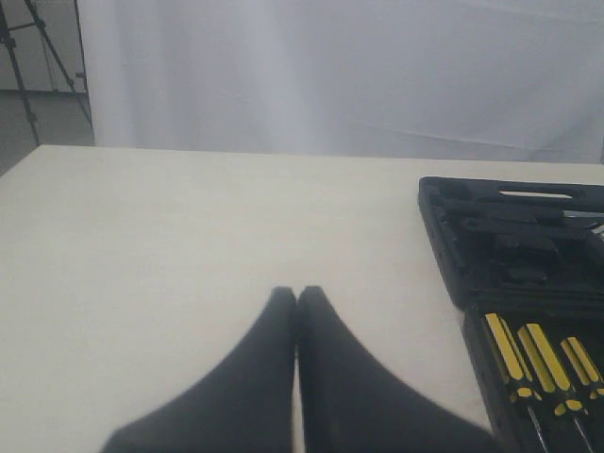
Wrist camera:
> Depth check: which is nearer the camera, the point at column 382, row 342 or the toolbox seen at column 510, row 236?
The point at column 382, row 342
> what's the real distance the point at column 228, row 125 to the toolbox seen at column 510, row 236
67.9 cm
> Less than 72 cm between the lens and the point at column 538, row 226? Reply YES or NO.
YES
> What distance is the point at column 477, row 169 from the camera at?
68.1 cm
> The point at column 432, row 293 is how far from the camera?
42.8 cm
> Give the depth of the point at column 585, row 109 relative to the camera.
105.1 cm
